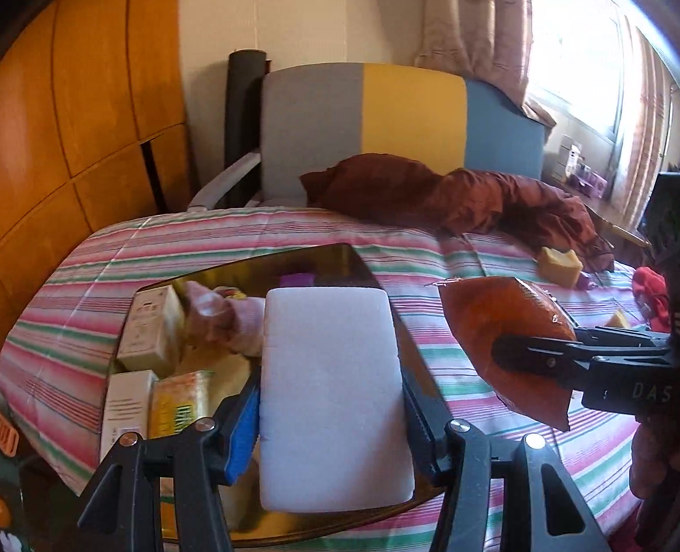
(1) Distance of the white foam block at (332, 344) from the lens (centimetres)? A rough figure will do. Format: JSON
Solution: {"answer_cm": 11}
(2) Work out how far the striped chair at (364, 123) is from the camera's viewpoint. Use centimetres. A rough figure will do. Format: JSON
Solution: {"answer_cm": 85}
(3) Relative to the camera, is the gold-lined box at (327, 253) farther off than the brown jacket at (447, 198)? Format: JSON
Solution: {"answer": false}
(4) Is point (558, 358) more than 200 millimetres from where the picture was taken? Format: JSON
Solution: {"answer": false}
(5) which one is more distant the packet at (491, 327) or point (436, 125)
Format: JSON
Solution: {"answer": "point (436, 125)"}
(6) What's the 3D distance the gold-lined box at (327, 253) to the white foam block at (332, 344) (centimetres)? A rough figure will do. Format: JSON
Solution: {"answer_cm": 22}
